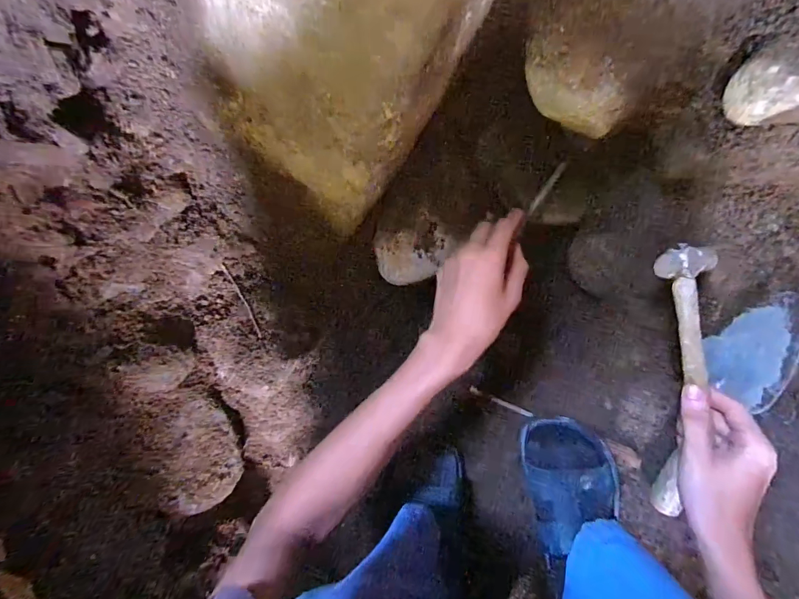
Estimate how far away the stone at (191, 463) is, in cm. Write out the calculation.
Opposite edges: (196, 395), (196, 514)
Real size parallel to the image plane ≈ 14.2 cm
Size in the image = 514 - 395 = 119 px
Focal length ≈ 410 px
Distance = focal length × real size / size in the image = 410 × 14.2 / 119 = 48.9 cm
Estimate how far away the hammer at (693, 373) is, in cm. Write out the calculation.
Opposite edges: (686, 244), (664, 514)
Real size parallel to the image plane ≈ 25.7 cm
Size in the image = √((686 - 664)² + (514 - 244)²) = 271 px
Distance = focal length × real size / size in the image = 410 × 25.7 / 271 = 38.9 cm
